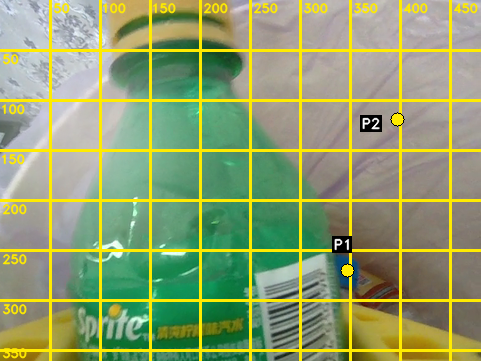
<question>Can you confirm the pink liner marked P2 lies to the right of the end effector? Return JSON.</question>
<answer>{"answer": true}</answer>
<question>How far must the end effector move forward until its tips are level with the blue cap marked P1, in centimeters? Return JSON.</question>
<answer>{"answer_cm": 10.9}</answer>
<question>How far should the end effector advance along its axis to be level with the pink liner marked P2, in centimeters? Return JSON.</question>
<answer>{"answer_cm": 11.0}</answer>
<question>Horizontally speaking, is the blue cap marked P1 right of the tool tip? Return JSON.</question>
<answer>{"answer": true}</answer>
